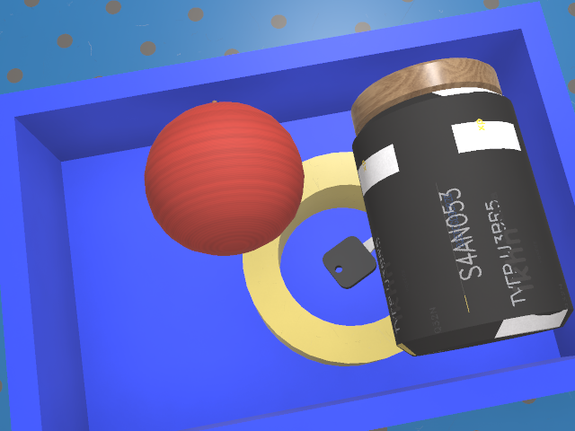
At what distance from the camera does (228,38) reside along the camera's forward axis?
44.4cm

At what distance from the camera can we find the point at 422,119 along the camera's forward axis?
290 mm

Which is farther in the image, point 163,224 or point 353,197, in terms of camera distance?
point 353,197

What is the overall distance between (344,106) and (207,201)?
0.516 ft

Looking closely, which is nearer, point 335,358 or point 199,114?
point 199,114

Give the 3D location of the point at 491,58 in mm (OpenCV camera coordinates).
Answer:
(119, -91, 390)

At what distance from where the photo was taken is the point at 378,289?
39.8 cm

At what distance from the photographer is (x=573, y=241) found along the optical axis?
13.54 inches

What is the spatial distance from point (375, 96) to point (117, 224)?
0.611 ft

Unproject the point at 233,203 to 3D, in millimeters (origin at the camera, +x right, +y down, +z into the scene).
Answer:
(-24, -5, 293)

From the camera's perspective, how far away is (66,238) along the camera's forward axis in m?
0.404

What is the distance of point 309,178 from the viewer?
1.199 feet

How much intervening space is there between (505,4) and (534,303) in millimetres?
256

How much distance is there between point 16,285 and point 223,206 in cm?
11.7

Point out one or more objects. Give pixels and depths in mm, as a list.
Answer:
- jar (455, 209): 278 mm

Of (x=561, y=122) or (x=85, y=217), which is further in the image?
(x=85, y=217)

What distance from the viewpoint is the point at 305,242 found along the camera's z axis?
1.331 ft

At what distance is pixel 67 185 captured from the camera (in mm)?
417
